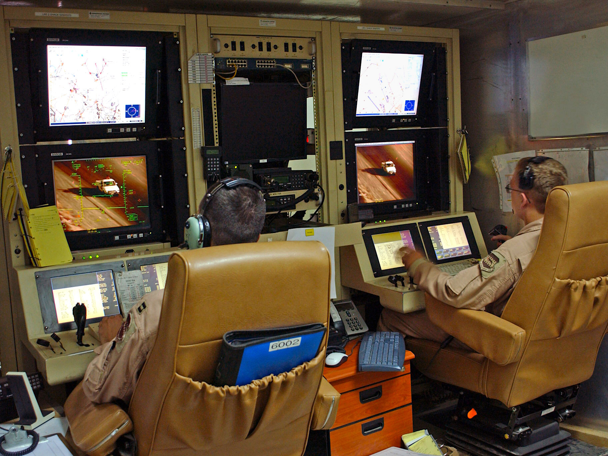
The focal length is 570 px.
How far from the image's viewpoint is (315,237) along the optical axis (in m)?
2.79

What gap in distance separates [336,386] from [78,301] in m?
1.14

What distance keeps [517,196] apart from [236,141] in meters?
1.39

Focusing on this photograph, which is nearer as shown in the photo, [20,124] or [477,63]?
[20,124]

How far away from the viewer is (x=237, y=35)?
2.85 meters

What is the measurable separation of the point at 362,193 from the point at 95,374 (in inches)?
75.4

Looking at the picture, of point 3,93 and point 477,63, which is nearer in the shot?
point 3,93

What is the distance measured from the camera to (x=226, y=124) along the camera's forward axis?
2.85m

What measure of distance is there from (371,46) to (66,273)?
198 centimetres

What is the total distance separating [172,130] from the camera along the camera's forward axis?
2.76 meters

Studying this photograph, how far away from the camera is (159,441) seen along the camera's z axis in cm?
160

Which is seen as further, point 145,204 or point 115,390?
point 145,204

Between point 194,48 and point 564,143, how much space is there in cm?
204

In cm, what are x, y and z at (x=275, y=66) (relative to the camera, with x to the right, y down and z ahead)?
(-15, -83, 295)

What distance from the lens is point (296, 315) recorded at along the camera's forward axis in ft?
5.25

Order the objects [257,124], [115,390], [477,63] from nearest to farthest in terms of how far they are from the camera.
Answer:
[115,390], [257,124], [477,63]

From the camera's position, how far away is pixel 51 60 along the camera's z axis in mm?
2495

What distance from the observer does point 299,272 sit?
1574mm

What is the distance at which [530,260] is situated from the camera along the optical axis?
7.66 feet

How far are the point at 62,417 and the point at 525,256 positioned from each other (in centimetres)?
194

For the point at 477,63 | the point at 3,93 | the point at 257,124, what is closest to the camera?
the point at 3,93

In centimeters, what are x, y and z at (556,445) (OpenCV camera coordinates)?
(118, 101, 266)

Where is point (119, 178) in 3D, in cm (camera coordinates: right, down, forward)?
(-86, -23, 269)
